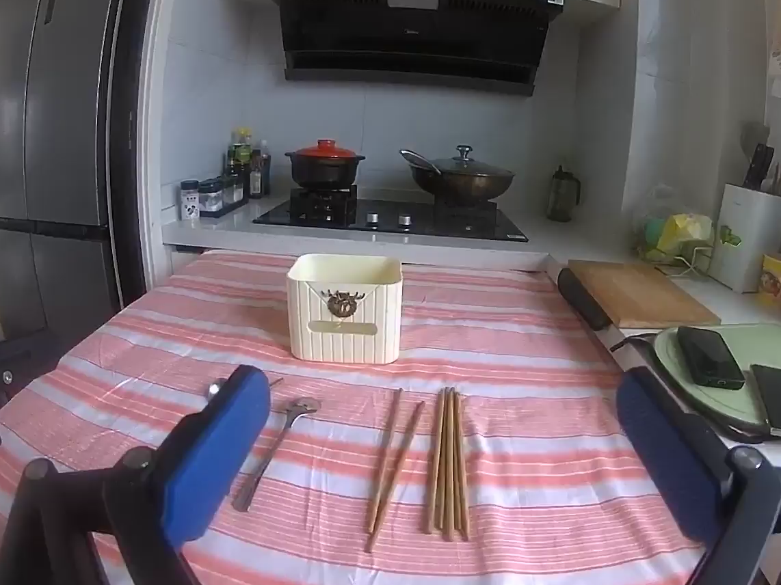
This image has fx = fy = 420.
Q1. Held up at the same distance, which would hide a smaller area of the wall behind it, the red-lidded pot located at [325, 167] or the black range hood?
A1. the red-lidded pot

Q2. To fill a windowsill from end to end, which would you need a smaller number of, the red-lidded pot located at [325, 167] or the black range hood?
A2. the black range hood

